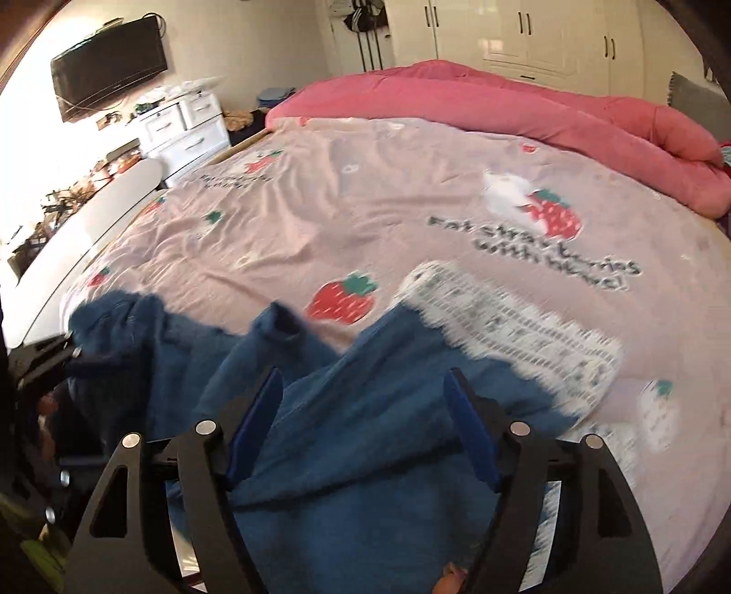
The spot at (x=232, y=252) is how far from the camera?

337 millimeters

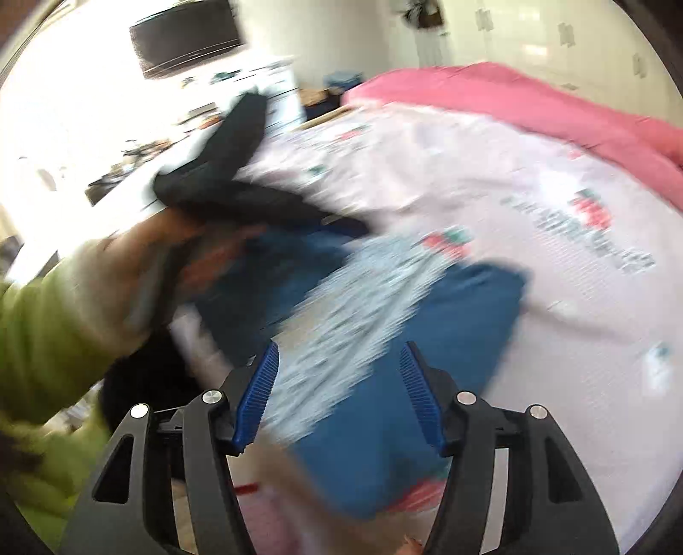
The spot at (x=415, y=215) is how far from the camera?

325 millimeters

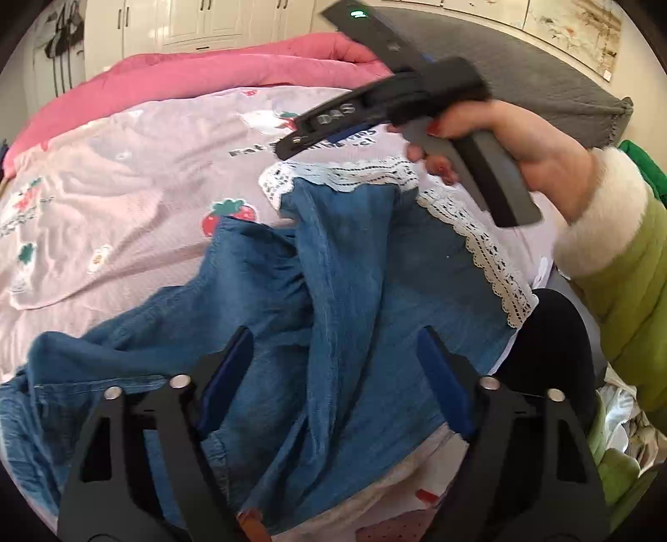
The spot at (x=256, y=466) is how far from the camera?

105 millimeters

